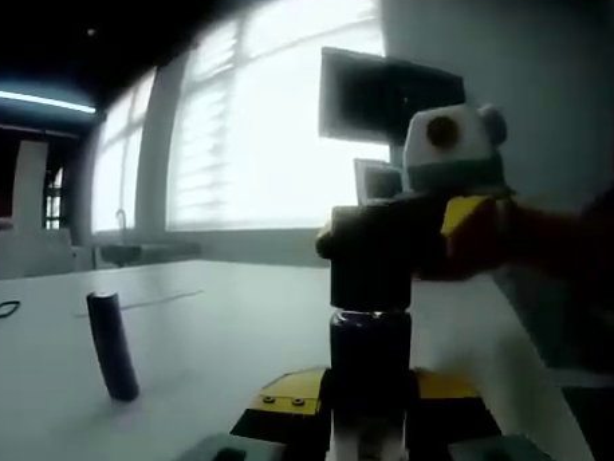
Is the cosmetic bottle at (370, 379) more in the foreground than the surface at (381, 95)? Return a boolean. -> true
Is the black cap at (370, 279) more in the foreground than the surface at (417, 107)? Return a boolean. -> true
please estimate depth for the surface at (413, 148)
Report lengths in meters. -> Estimated at 0.208 m.
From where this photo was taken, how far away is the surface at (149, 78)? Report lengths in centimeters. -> 259.2 cm.
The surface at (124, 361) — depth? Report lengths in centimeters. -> Maybe 16.1 cm.
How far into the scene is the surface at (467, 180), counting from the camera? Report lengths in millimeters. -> It's roughly 185 mm from the lens.
